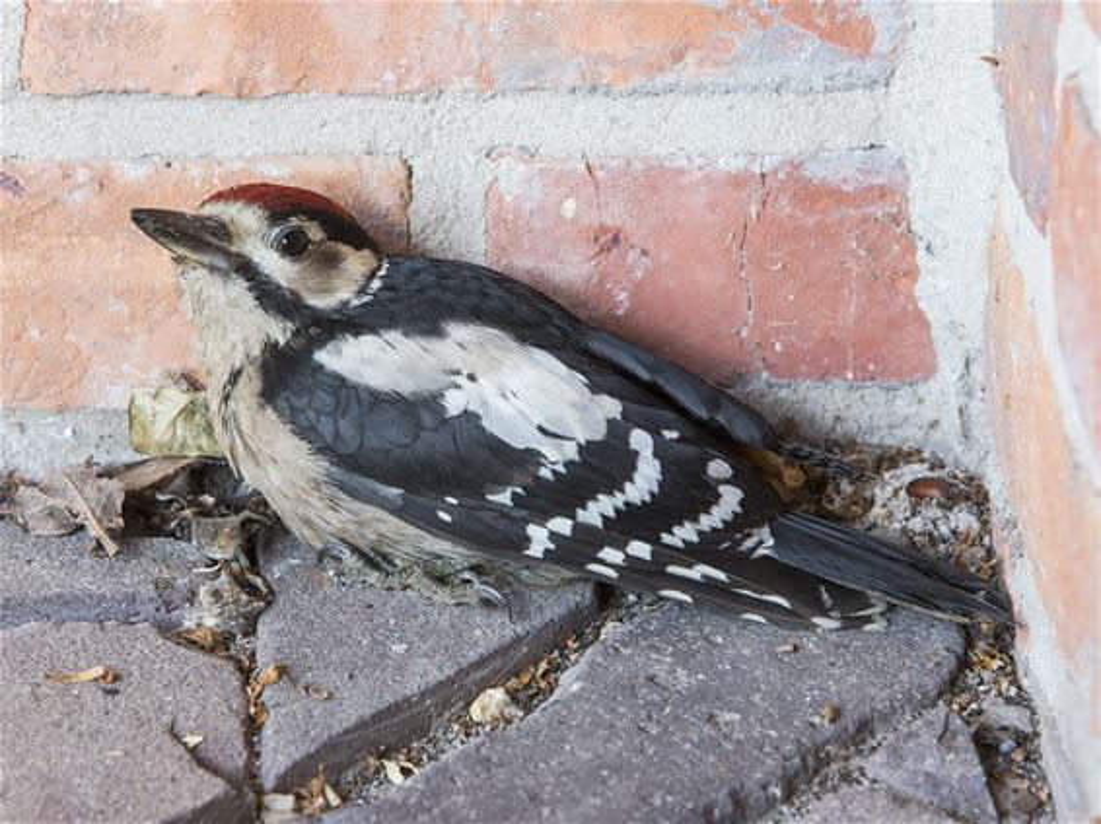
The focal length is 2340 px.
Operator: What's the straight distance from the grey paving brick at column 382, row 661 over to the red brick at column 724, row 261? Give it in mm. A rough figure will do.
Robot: 128
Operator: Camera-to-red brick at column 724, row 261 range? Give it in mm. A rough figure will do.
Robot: 546
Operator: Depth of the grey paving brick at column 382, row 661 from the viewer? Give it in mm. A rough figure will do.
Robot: 492
